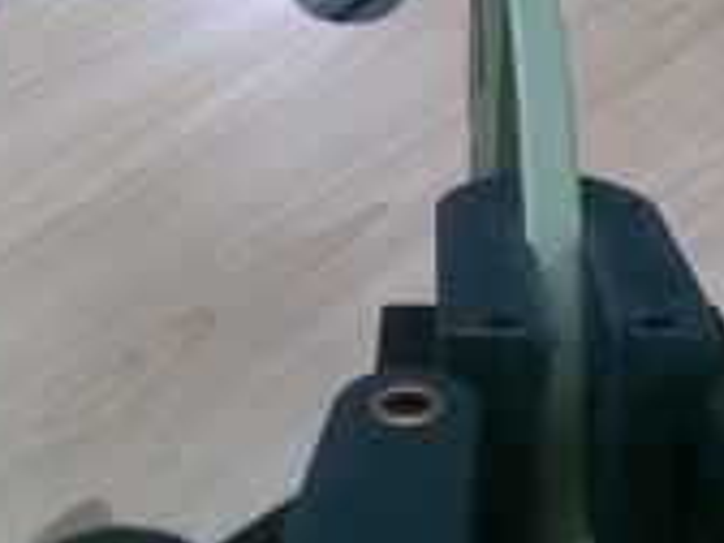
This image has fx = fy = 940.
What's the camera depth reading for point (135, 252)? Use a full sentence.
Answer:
Point (135, 252) appears at a camera distance of 322 mm.
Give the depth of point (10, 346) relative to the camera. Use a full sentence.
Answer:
The scene depth at point (10, 346) is 303 mm.
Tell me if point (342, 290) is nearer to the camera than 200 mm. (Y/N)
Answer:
N
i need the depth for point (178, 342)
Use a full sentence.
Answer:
The estimated depth of point (178, 342) from the camera is 303 mm.
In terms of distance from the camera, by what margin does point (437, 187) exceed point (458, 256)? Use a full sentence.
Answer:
Seen from the camera, point (437, 187) lies further off than point (458, 256) by about 246 mm.
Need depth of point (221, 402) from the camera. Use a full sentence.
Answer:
Point (221, 402) sits 292 mm from the camera.
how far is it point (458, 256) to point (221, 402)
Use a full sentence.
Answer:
Measured in 3D, the distance from point (458, 256) to point (221, 402) is 212 mm.
